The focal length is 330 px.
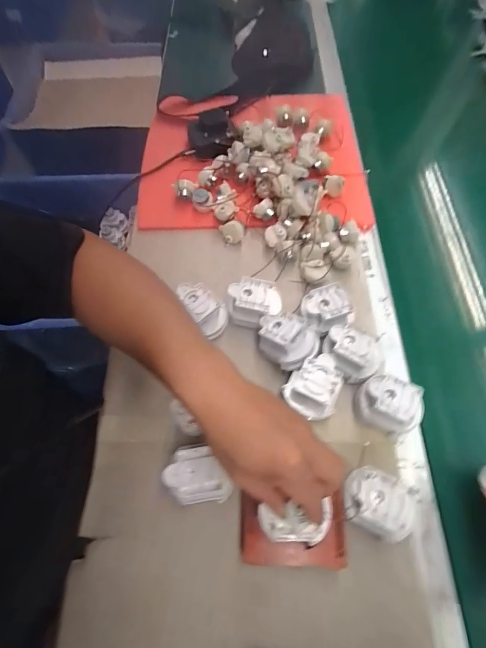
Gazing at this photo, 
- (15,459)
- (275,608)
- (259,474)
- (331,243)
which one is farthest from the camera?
(331,243)

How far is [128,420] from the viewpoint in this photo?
0.401 m

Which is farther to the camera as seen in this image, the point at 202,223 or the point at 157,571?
the point at 202,223

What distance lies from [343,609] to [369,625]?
1.09 inches

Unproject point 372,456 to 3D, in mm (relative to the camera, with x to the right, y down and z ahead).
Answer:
(149, 152, 384)

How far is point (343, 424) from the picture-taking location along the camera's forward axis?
40.2 centimetres

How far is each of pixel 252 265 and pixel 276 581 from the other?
39.6 cm

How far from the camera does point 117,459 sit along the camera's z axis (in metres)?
0.388

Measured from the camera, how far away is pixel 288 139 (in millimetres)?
552

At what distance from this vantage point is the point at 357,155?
596mm

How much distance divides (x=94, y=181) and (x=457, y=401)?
1.092 metres

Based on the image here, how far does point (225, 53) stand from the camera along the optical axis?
92.0 centimetres

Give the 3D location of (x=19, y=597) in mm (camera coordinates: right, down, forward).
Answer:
(-207, 253, 301)

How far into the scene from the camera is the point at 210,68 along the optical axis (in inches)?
38.52

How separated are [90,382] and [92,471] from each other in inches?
4.06

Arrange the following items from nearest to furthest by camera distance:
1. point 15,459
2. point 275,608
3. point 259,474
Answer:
point 259,474
point 275,608
point 15,459

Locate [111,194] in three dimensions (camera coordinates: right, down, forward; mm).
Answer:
(-335, -327, 854)

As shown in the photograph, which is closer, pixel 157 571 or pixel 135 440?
pixel 157 571

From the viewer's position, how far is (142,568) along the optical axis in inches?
13.26

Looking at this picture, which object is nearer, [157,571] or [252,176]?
[157,571]

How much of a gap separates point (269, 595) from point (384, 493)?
0.154 meters

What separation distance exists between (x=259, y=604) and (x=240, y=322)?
0.302 metres

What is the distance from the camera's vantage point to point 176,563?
1.133ft
